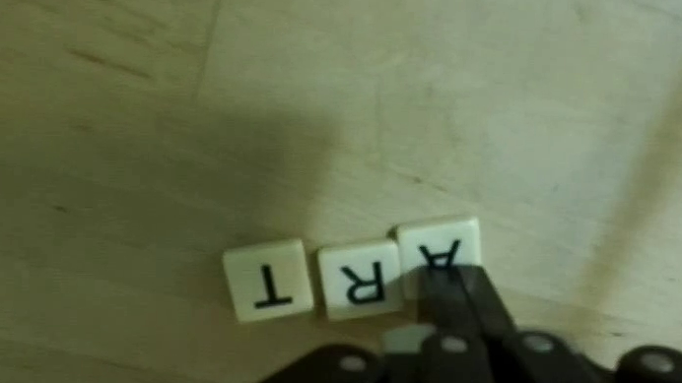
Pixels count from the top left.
Q1. Is point (641, 253) nearer the camera than point (560, 20) is? True or false?
A1. False.

Q2. Where along the depth axis is the block located at (440, 234), counting from the camera?
A2. Roughly 17 centimeters.

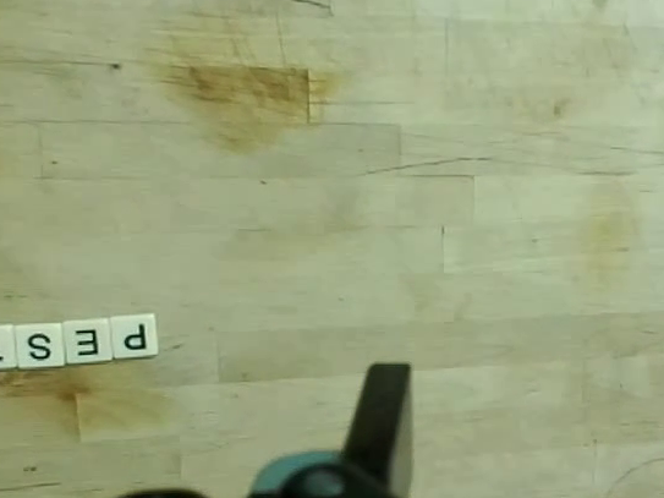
Q3. Where along the depth axis is the bench located at (545, 255), counting from the camera?
A3. Roughly 43 centimeters.

